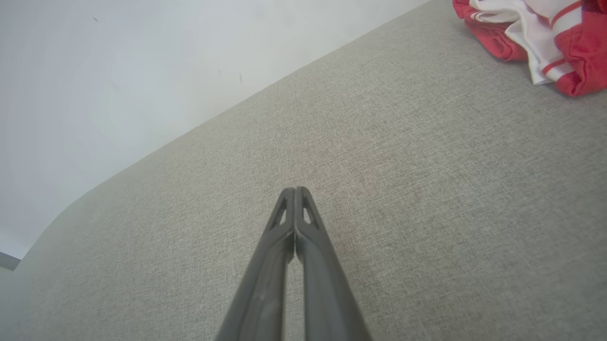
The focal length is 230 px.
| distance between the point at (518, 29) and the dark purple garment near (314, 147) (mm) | Dark purple garment not visible. |
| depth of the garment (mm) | 149 |
